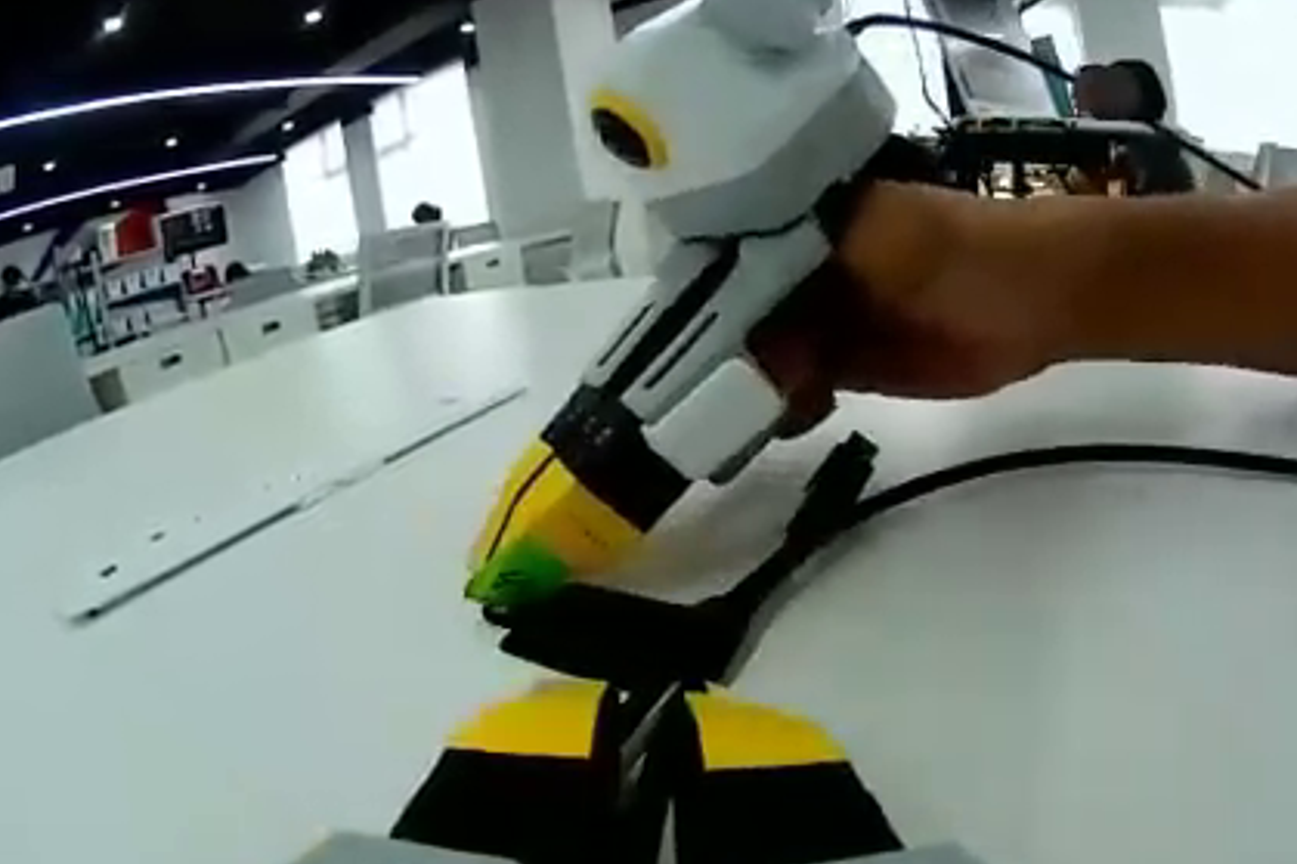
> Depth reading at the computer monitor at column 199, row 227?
approx. 419.9 cm
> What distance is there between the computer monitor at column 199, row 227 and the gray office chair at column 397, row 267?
approx. 303.6 cm
